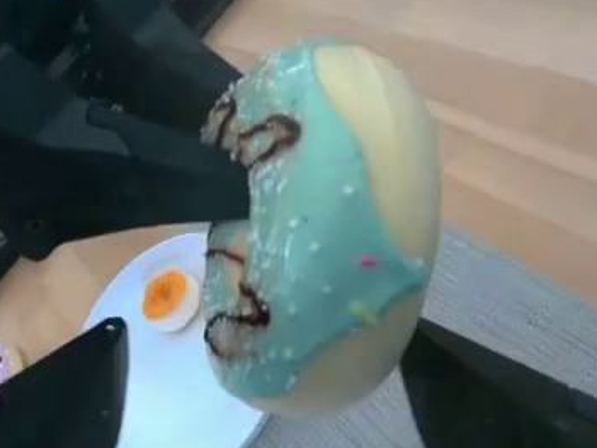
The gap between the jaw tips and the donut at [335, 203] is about 3.2 cm.
